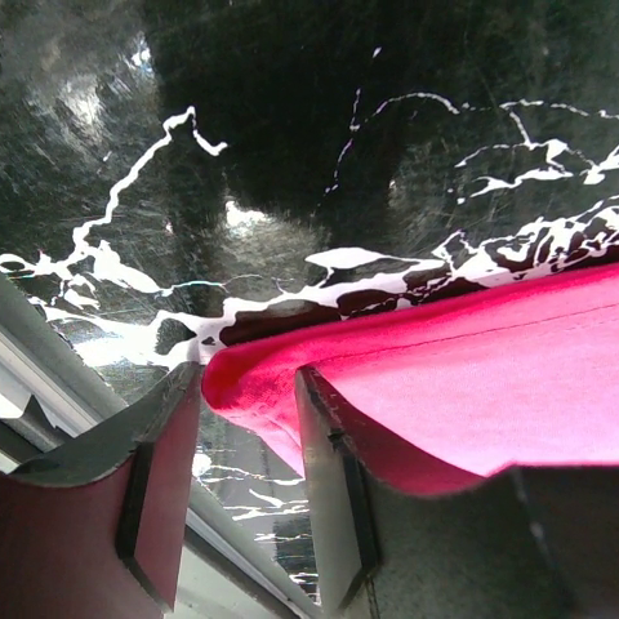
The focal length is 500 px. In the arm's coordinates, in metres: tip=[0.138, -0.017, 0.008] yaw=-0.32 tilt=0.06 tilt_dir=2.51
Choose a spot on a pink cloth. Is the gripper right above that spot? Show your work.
Pink cloth: pixel (542, 370)
Spot straight below the gripper: (246, 379)
Offset right in the picture ≈ 0.081 m
Offset up in the picture ≈ 0.012 m
Picture right, in the arm's axes = (cos(yaw), sin(yaw)) = (cos(-0.32), sin(-0.32)) = (0.949, -0.315)
Picture up, in the arm's axes = (-sin(yaw), cos(yaw)) = (0.315, 0.949)
Move = offset right × picture right + offset up × picture up = 0.081 × (0.949, -0.315) + 0.012 × (0.315, 0.949) = (0.081, -0.014) m
Goal = tip + move = (0.138, -0.017) + (0.081, -0.014) = (0.219, -0.031) m
Distance to move = √(0.081² + (-0.014)²) = 0.082 m
Lined up (within 0.02 m)? 0.082 ≥ 0.02, so no
